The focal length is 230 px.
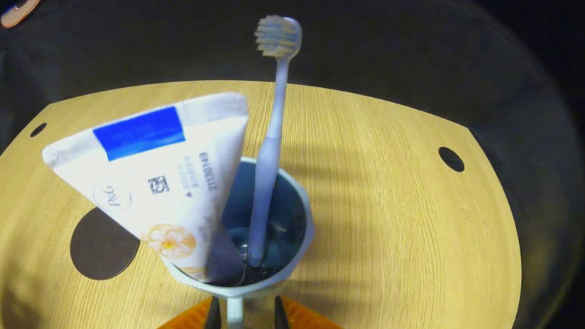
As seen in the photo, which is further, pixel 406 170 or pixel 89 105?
pixel 89 105

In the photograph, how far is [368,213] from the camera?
8.98 inches

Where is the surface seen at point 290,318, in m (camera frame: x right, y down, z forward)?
(0.004, 0.094, 0.099)

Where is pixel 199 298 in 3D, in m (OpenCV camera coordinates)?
(-0.073, 0.125, 0.146)

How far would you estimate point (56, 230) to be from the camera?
152 millimetres

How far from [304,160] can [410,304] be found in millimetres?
215

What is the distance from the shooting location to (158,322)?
12.1cm

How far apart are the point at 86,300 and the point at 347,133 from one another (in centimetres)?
39.2

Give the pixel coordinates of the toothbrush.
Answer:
[272, 147]

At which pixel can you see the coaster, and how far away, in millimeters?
[100, 244], 158 millimeters

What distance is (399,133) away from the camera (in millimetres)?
340

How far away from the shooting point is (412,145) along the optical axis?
0.326m

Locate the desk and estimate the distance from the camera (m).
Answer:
(390, 225), 0.221 m

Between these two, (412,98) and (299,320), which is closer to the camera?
(299,320)

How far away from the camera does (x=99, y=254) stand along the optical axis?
0.493 feet

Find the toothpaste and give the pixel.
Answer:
[155, 168]

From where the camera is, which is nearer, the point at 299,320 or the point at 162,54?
the point at 299,320

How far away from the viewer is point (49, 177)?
20.4 centimetres

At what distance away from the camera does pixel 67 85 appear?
32.9 cm

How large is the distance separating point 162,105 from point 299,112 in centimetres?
22.9

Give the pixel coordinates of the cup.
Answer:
(285, 252)

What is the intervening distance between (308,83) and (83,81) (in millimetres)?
513
